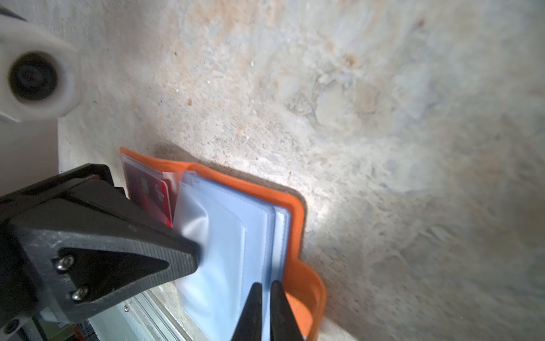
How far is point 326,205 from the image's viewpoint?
0.079 metres

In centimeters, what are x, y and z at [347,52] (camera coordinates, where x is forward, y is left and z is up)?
(6.2, -2.7, 4.0)

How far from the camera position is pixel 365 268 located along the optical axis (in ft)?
0.250

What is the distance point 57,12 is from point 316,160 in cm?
28.0

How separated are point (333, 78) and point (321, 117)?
1.2 cm

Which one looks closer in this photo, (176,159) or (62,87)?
(62,87)

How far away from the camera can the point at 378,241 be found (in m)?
0.071

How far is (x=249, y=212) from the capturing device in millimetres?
91

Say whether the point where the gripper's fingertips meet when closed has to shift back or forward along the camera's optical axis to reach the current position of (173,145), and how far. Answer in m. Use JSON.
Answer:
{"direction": "forward", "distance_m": 0.035}

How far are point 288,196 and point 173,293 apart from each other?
0.178 metres

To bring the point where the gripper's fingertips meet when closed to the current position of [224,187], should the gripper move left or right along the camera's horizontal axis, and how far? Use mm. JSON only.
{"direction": "left", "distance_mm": 19}

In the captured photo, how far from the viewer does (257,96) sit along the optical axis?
0.085 meters

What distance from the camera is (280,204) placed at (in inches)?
3.48

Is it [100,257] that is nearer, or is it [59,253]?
[59,253]

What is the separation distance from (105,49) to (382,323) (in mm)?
240

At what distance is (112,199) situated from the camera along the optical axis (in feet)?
0.367

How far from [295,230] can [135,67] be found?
0.483 feet

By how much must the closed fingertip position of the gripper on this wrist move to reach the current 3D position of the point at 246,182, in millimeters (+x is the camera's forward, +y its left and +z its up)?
(4, 8, 51)

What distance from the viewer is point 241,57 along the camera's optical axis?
0.277 feet

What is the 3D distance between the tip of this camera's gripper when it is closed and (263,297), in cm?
0.5

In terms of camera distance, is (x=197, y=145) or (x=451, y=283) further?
(x=197, y=145)

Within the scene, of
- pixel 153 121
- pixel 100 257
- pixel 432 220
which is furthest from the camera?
pixel 153 121

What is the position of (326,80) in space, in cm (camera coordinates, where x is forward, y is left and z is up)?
(6.8, -2.2, 3.4)

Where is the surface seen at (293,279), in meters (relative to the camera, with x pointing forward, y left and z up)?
(0.092, -0.015, -0.043)

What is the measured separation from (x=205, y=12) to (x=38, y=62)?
0.236 ft

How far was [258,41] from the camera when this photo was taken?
3.07 inches

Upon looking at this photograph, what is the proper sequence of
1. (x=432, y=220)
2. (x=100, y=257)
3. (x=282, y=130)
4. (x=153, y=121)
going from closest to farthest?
1. (x=432, y=220)
2. (x=282, y=130)
3. (x=100, y=257)
4. (x=153, y=121)
